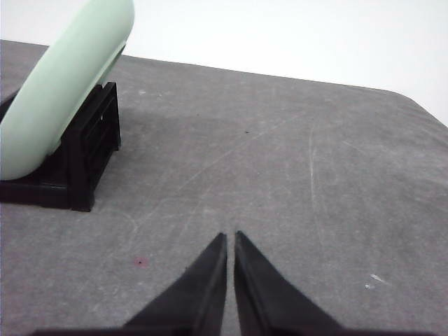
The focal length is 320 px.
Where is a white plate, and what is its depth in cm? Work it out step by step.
Pixel: (75, 64)
Edge pixels: (35, 67), (82, 101)
Apparent span = √((82 - 35)² + (101 - 67)²) = 58 px
True span ≈ 4.0 cm
Distance = focal length · true span / apparent span = 320 · 4.0 / 58 = 22.1 cm
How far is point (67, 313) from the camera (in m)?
0.206
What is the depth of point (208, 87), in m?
0.584
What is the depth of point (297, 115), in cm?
53.2
